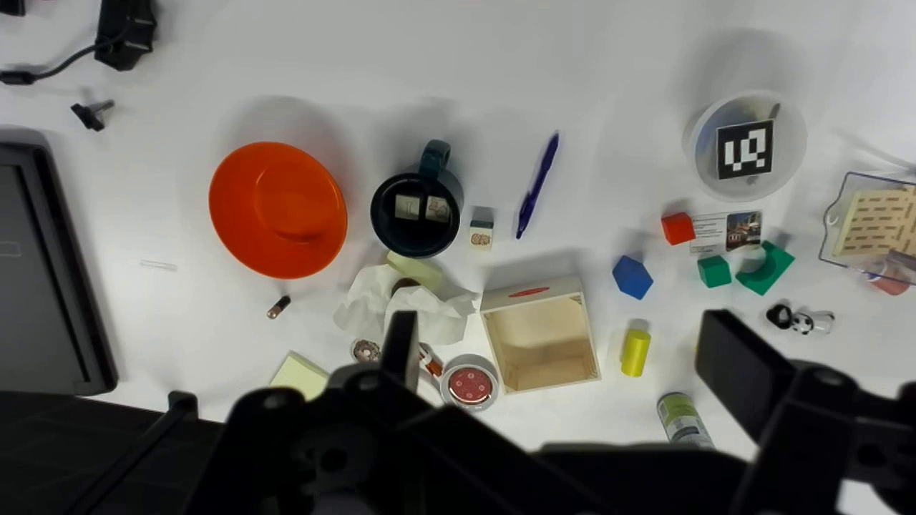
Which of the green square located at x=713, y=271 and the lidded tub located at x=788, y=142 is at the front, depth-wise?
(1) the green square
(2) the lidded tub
2
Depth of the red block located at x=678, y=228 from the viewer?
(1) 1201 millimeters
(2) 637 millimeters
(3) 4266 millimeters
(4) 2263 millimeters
2
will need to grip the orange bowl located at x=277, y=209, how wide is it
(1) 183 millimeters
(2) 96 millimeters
1
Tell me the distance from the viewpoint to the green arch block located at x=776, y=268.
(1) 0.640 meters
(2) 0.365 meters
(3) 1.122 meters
1
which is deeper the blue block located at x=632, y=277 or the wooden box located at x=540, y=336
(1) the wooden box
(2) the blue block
1
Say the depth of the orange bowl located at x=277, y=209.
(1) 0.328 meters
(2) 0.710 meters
2
